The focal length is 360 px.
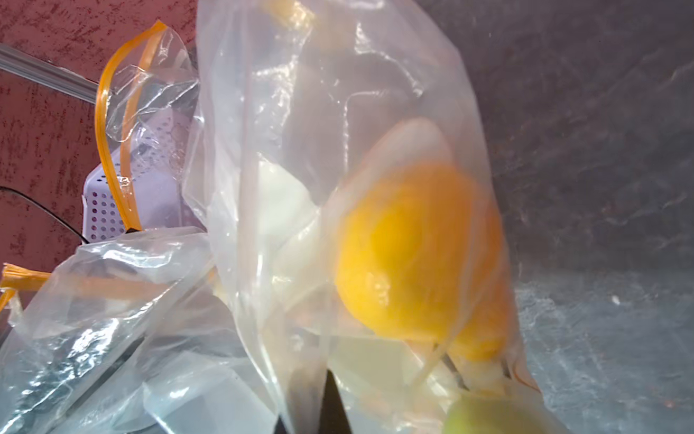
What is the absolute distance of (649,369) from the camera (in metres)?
0.276

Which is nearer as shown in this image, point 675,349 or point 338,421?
point 338,421

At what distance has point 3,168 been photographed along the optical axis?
2.052 feet

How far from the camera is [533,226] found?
0.321 m

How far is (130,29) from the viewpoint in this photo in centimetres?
61.7

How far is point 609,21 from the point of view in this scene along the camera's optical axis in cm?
31.1

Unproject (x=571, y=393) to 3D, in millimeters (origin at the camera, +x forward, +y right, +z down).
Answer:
(296, 168, 123)

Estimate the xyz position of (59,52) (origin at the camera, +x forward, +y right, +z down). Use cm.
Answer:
(65.5, -59.0, -31.5)

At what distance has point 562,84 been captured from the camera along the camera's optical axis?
32.2 cm

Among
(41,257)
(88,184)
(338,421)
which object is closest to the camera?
(338,421)

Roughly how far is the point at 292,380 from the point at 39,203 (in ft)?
2.794

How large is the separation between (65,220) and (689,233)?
3.121 feet

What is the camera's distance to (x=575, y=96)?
0.317 meters

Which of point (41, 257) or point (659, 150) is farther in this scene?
point (41, 257)

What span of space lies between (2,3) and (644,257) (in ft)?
2.990

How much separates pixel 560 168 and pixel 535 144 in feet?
0.091

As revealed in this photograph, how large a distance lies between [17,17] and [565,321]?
0.895 m

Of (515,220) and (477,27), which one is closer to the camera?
(515,220)

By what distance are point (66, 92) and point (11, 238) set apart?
1.041ft

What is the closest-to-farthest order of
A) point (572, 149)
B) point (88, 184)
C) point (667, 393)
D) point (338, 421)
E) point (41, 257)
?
point (338, 421) → point (667, 393) → point (572, 149) → point (88, 184) → point (41, 257)

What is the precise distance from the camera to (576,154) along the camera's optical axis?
12.28 inches

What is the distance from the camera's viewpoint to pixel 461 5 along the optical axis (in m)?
0.376

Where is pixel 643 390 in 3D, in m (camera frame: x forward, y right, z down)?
(0.277, 0.204, 0.112)
